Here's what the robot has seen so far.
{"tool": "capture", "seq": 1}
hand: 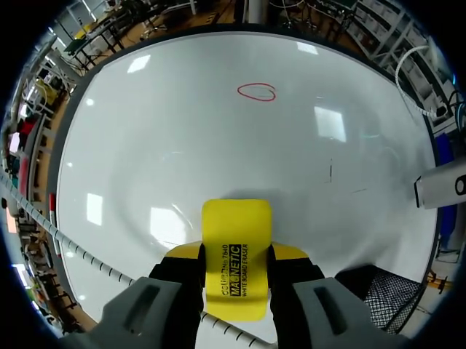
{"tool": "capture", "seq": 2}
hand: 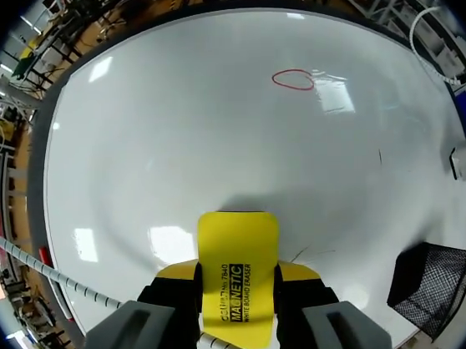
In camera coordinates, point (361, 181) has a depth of thirteen centimetres.
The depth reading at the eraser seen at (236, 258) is nine centimetres.
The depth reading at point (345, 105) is fourteen centimetres.
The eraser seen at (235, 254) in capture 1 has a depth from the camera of nine centimetres.
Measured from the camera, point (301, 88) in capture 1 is fifteen centimetres away.
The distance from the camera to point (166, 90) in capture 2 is fifteen centimetres.
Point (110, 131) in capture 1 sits fifteen centimetres from the camera.
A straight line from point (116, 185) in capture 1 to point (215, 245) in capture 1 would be fourteen centimetres long.
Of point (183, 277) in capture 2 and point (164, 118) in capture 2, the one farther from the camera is point (164, 118) in capture 2.
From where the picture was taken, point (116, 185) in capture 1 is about fourteen centimetres away.
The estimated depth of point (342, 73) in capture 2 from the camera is fourteen centimetres.
